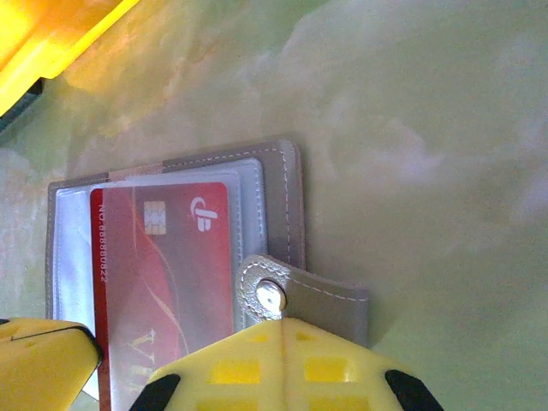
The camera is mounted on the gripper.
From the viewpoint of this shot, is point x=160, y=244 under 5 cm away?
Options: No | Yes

No

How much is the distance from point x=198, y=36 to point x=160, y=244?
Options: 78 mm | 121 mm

78 mm

